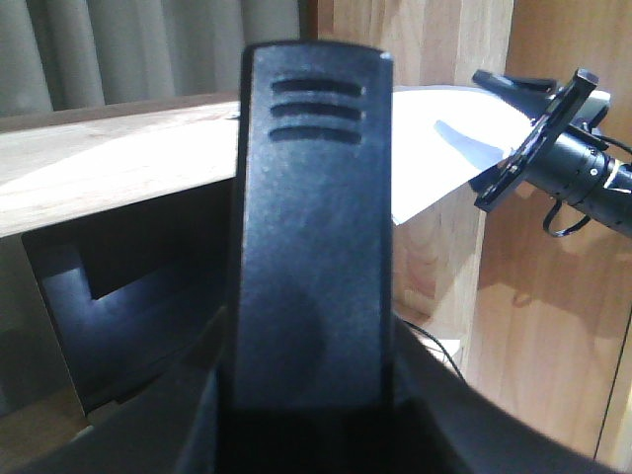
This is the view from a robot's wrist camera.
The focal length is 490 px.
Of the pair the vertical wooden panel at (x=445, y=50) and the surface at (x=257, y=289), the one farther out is the vertical wooden panel at (x=445, y=50).
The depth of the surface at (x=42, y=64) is 62.0 centimetres.
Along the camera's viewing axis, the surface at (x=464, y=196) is 67.7 centimetres out.
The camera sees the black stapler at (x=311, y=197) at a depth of 9.1 centimetres.
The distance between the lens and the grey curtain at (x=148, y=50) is 69.0 centimetres.
